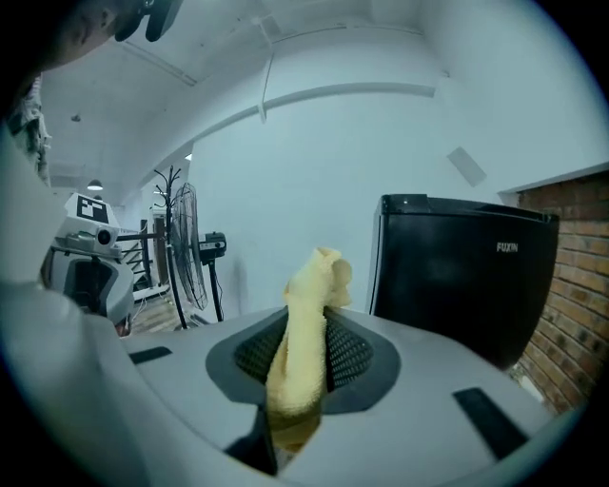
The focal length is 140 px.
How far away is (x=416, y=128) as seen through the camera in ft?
1.997

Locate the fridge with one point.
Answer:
(466, 275)

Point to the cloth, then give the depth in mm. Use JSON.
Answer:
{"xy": [302, 333], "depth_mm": 87}

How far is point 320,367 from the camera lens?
8.1 cm

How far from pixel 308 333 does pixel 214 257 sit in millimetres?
960

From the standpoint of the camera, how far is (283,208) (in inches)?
35.89

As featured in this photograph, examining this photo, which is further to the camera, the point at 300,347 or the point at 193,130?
the point at 193,130

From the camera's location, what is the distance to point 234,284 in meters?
1.115

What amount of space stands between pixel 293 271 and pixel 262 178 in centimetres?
68.3

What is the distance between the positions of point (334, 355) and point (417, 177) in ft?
3.033

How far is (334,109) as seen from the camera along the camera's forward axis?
75.0 cm

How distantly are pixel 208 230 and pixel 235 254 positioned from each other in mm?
406

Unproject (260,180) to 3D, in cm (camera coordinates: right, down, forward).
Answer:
(-32.6, -42.1, 95.6)

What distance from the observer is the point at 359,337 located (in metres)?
0.062

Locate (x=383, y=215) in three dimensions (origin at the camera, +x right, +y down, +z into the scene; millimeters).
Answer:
(112, -34, 192)

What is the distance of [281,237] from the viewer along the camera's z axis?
3.046 feet

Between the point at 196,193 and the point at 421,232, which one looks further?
the point at 196,193

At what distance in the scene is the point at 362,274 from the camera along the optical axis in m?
0.767

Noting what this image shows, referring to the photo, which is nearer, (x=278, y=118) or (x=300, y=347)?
(x=300, y=347)
